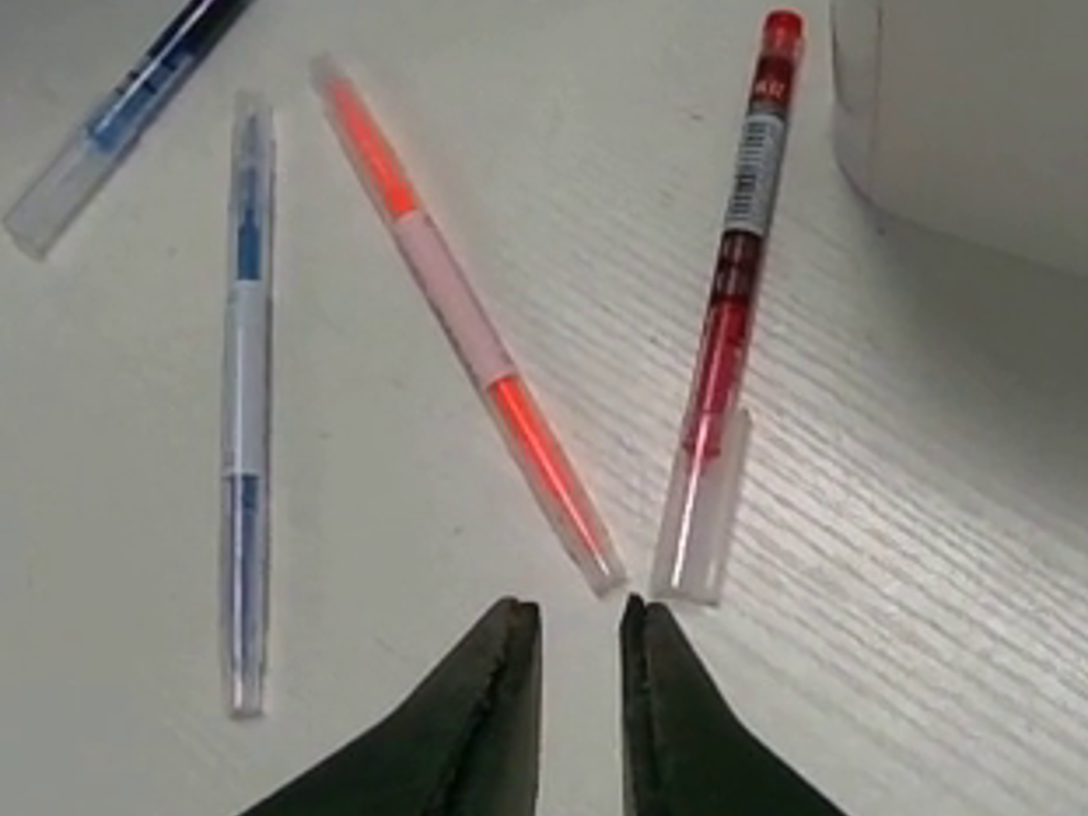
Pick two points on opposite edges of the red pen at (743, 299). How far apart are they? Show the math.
Physical size ≈ 14.0 cm
Opposite edges: (684, 597), (799, 20)
Size in pixels = √((799 - 684)² + (597 - 20)²) = 588 px
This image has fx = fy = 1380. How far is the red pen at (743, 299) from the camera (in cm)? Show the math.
Distance = focal length · physical size / size in pixels = 1380 · 14.0 / 588 = 32.9 cm
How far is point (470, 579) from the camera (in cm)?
30.6
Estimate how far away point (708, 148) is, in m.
0.326
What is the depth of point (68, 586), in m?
0.319
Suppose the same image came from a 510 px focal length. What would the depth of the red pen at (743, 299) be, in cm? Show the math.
Distance = focal length · physical size / size in pixels = 510 · 14.0 / 588 = 12.1 cm
